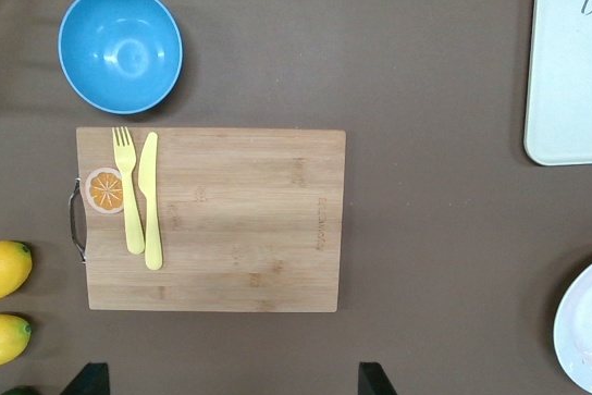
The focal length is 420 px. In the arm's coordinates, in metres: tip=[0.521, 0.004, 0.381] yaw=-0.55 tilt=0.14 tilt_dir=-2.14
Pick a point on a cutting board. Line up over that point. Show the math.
Cutting board: pixel (251, 197)
Going straight down, the gripper lands at: (253, 195)
Error right in the picture ≈ -0.002 m
Error up in the picture ≈ -0.002 m
Picture right, in the arm's axes = (cos(yaw), sin(yaw)) = (cos(-0.55), sin(-0.55)) = (0.853, -0.523)
Picture up, in the arm's axes = (-sin(yaw), cos(yaw)) = (0.523, 0.853)
Move = error right × picture right + error up × picture up = -0.002 × (0.853, -0.523) + (-0.002) × (0.523, 0.853) = (-0.003, -0.001) m
Target = tip + move = (0.521, 0.004) + (-0.003, -0.001) = (0.518, 0.003) m
Length of the move = √((-0.003)² + (-0.001)²) = 0.003 m
Lined up to begin with (within 0.02 m)? 0.003 < 0.02, so yes
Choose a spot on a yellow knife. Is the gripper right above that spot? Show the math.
Yellow knife: pixel (147, 159)
Going straight down, the gripper lands at: (253, 195)
Error right in the picture ≈ -0.129 m
Error up in the picture ≈ 0.048 m
Picture right, in the arm's axes = (cos(yaw), sin(yaw)) = (cos(-0.55), sin(-0.55)) = (0.853, -0.523)
Picture up, in the arm's axes = (-sin(yaw), cos(yaw)) = (0.523, 0.853)
Move = error right × picture right + error up × picture up = -0.129 × (0.853, -0.523) + 0.048 × (0.523, 0.853) = (-0.085, 0.108) m
Target = tip + move = (0.521, 0.004) + (-0.085, 0.108) = (0.436, 0.112) m
Length of the move = √((-0.085)² + 0.108²) = 0.137 m
Lined up (within 0.02 m)? 0.137 ≥ 0.02, so no
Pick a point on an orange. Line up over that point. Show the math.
Orange: pixel (103, 181)
Going straight down, the gripper lands at: (253, 195)
Error right in the picture ≈ -0.184 m
Error up in the picture ≈ 0.022 m
Picture right, in the arm's axes = (cos(yaw), sin(yaw)) = (cos(-0.55), sin(-0.55)) = (0.853, -0.523)
Picture up, in the arm's axes = (-sin(yaw), cos(yaw)) = (0.523, 0.853)
Move = error right × picture right + error up × picture up = -0.184 × (0.853, -0.523) + 0.022 × (0.523, 0.853) = (-0.145, 0.115) m
Target = tip + move = (0.521, 0.004) + (-0.145, 0.115) = (0.376, 0.119) m
Length of the move = √((-0.145)² + 0.115²) = 0.185 m
Lined up to begin with (within 0.02 m)? 0.185 ≥ 0.02, so no
